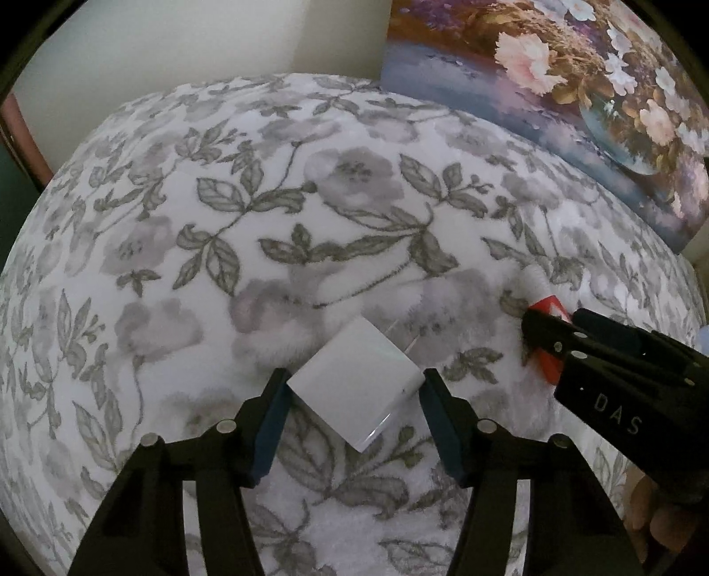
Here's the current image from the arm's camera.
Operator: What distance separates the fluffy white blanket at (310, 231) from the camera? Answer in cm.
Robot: Somewhere near 15.8 centimeters.
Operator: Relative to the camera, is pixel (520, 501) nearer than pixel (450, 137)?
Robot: Yes
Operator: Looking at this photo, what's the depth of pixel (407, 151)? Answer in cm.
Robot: Pixel (407, 151) sits about 19.2 centimeters away.
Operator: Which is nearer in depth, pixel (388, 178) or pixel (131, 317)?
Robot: Looks like pixel (131, 317).
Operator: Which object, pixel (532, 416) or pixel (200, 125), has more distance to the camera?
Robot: The farther one is pixel (200, 125).
